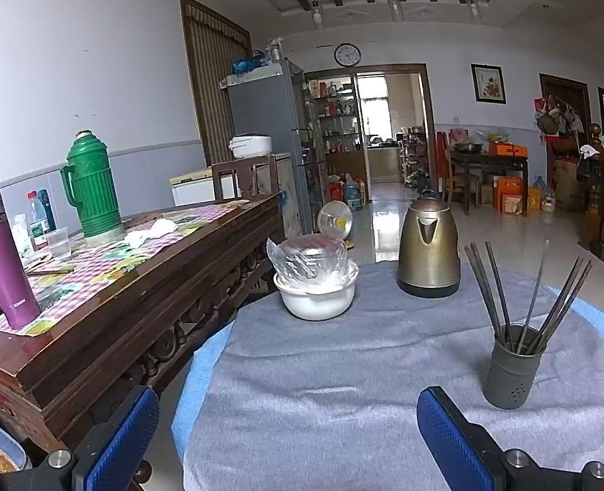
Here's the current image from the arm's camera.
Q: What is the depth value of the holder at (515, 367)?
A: around 1.1 feet
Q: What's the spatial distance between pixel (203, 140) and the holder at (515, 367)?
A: around 8.8 feet
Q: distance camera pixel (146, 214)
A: around 3.8 feet
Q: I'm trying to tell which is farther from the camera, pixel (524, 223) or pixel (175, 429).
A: pixel (524, 223)
